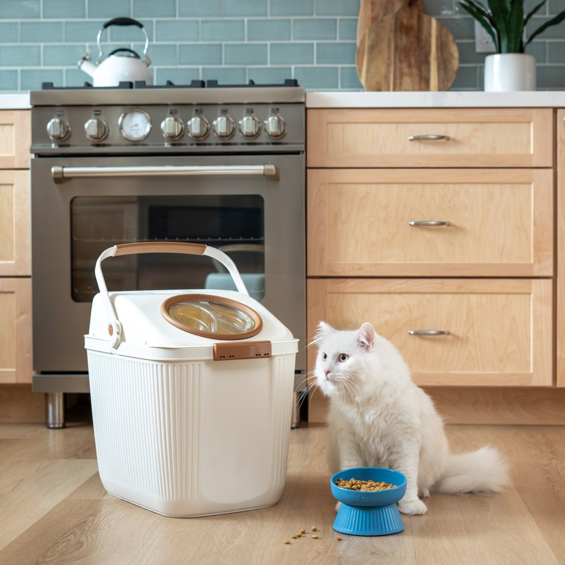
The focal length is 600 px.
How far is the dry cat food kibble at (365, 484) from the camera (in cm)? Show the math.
Edges: (334, 482), (394, 488)
Real size ≈ 11.5 cm
Apparent size = √((394 - 334)² + (488 - 482)²) = 60 px
Distance = focal length × real size / apparent size = 600 × 11.5 / 60 = 115.0 cm
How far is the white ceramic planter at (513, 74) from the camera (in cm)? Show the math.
Edges: (484, 72), (536, 72)
Real size ≈ 18.7 cm
Apparent size = 536 - 484 = 52 px
Distance = focal length × real size / apparent size = 600 × 18.7 / 52 = 215.8 cm
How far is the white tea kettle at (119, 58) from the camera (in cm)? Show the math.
Edges: (77, 62), (150, 62)
Real size ≈ 25.6 cm
Apparent size = 150 - 77 = 73 px
Distance = focal length × real size / apparent size = 600 × 25.6 / 73 = 210.4 cm
